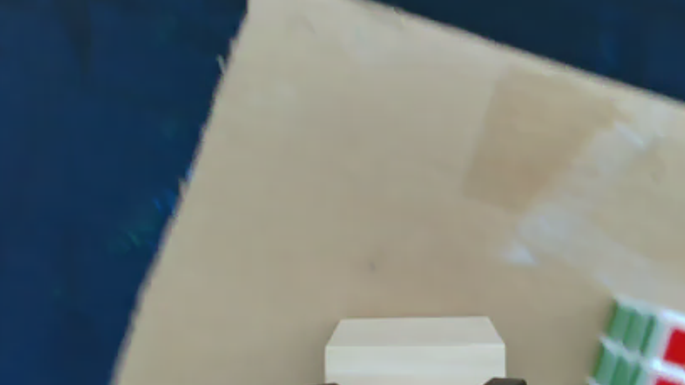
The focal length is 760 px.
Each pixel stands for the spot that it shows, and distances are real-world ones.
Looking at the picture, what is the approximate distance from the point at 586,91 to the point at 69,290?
0.747 feet

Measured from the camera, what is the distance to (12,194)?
0.323 metres

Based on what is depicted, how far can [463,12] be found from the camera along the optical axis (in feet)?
1.034

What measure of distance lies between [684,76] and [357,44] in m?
0.139

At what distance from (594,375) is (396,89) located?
14.3cm

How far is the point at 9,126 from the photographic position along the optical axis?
0.323m

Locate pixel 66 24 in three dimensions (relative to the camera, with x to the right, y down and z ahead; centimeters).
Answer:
(-11.1, -6.8, 32.2)

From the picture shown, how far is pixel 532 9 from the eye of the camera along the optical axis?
0.314m

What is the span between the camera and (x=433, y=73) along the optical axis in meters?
0.314

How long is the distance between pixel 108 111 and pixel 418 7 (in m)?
0.134

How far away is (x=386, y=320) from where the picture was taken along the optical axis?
0.286m

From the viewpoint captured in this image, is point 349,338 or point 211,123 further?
point 211,123

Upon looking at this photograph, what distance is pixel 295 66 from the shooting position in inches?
12.48

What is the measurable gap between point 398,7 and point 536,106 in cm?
7.1

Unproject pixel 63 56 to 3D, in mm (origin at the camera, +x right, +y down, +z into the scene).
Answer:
(-112, -55, 322)

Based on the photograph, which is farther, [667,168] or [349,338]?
[667,168]

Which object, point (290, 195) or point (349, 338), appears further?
point (290, 195)

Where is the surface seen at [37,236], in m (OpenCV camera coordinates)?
(-0.122, 0.018, 0.323)

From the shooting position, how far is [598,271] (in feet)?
1.015

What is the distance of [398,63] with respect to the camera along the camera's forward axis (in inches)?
12.41

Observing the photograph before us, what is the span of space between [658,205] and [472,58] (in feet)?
0.330
